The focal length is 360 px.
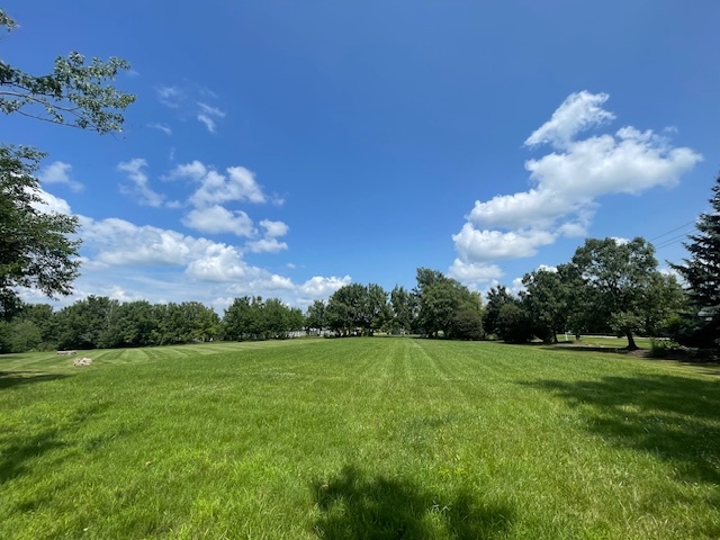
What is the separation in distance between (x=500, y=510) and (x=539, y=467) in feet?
4.71

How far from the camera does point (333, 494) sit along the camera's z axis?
13.3 ft

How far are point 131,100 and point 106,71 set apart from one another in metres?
0.61

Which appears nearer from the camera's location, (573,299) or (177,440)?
(177,440)

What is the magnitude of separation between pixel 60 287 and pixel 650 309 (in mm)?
48457

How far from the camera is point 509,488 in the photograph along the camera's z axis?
13.5ft

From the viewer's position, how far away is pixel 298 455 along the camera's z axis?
207 inches

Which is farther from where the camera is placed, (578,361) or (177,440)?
(578,361)

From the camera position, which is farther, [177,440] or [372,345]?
[372,345]

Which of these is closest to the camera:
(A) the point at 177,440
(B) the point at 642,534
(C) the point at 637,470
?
(B) the point at 642,534

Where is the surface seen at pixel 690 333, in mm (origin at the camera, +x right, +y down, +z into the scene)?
(24485, 4713, 26922)

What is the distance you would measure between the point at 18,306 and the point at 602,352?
45.9 m

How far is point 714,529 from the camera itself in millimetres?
3330

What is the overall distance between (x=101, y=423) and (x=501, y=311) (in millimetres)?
69835

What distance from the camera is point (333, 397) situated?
977cm

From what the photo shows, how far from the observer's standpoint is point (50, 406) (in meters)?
8.67

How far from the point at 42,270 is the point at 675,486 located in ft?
72.8

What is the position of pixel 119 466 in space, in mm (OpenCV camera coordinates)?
(-3202, 2617, 4840)

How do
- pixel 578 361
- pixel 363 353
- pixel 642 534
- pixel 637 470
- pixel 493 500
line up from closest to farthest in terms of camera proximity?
pixel 642 534
pixel 493 500
pixel 637 470
pixel 578 361
pixel 363 353

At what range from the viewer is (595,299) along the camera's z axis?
128 feet

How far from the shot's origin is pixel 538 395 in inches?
395

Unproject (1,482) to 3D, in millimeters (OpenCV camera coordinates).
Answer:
(-4310, 2551, 4367)

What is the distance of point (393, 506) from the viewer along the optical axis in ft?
12.2
